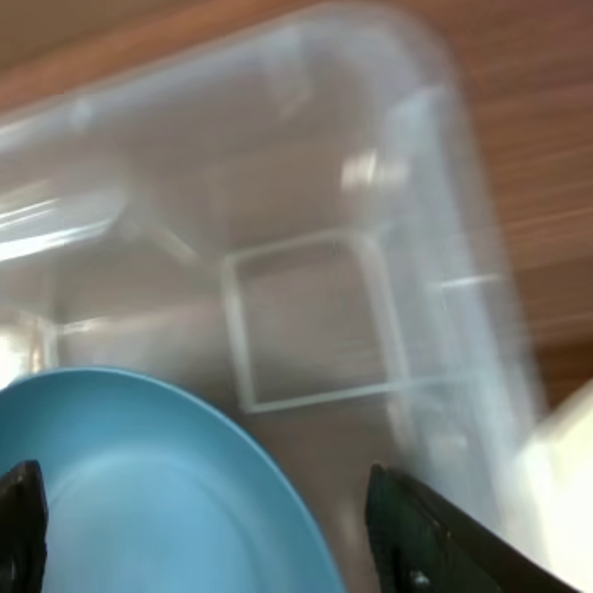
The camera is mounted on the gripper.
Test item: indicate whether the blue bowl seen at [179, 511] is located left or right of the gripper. Left
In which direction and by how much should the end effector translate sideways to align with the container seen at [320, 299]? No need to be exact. 2 in right
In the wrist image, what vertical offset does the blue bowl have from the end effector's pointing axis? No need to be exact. 4 in down
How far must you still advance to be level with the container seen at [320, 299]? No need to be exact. Approximately 6 in
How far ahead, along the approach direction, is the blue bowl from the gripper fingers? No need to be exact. Approximately 4 in
